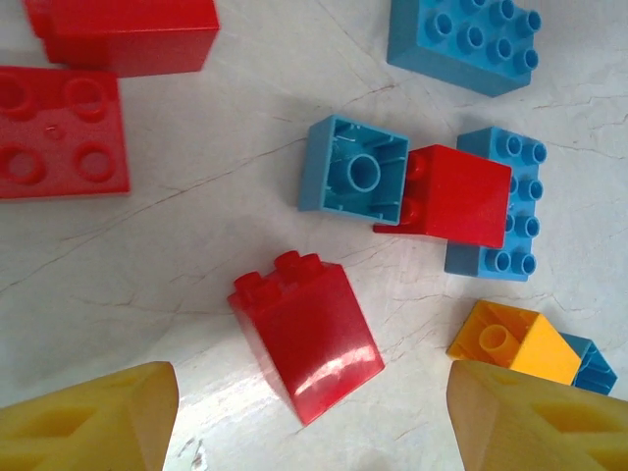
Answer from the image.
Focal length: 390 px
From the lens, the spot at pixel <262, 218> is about one hundred thirty-nine millimetres away.
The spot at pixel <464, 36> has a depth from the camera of one hundred forty-six millimetres.
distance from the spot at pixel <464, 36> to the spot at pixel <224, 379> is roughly one hundred fifty-six millimetres
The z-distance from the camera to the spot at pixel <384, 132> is one hundred thirty-one millimetres.
